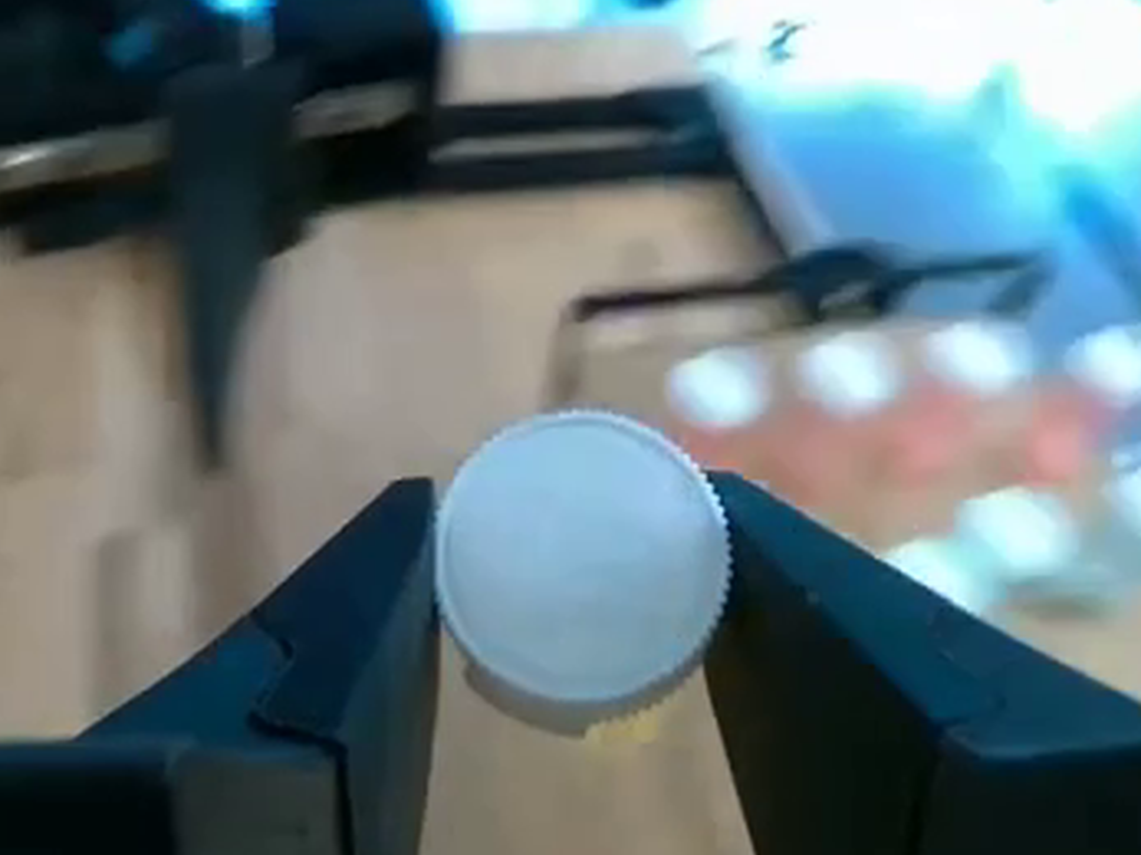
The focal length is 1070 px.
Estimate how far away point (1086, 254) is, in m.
2.029
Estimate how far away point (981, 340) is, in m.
0.365
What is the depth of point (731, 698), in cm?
9.0
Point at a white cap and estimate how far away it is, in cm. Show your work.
Location: (580, 544)
Edge pixels: (513, 426), (652, 702)
Apparent size = sqrt((652 - 513)^2 + (702 - 426)^2) = 309 px
Physical size ≈ 2.5 cm
Depth = focal length * physical size / apparent size = 1070 * 2.5 / 309 = 8.7 cm
